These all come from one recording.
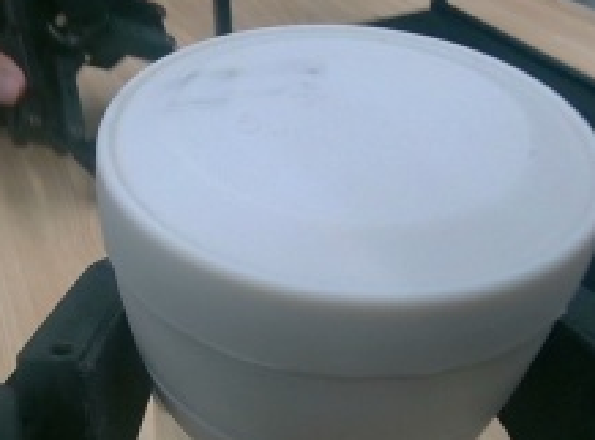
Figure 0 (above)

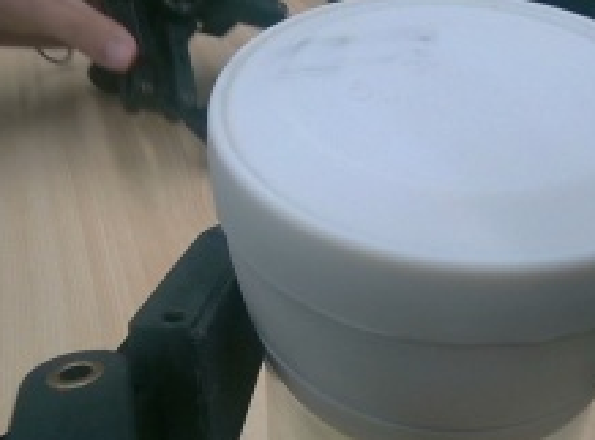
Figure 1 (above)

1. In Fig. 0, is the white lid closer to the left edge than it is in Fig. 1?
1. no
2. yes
2
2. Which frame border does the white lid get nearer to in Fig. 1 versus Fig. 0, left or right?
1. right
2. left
1
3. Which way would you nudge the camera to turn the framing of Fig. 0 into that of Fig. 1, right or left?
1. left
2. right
1
